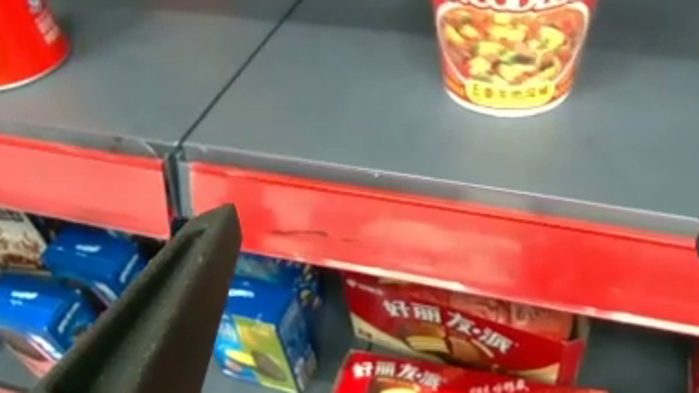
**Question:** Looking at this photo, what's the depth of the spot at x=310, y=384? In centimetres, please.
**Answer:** Around 66.7 centimetres.

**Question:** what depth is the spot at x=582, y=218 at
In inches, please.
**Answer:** Its depth is about 10.1 inches.

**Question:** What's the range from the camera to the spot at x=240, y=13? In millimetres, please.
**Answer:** The spot at x=240, y=13 sits about 401 millimetres away.

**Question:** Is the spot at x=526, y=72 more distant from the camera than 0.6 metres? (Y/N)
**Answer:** N.

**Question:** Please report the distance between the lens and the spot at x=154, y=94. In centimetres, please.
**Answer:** 34.7 centimetres from the camera.

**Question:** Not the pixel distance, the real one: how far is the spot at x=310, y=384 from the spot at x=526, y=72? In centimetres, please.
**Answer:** Approximately 48.5 centimetres.

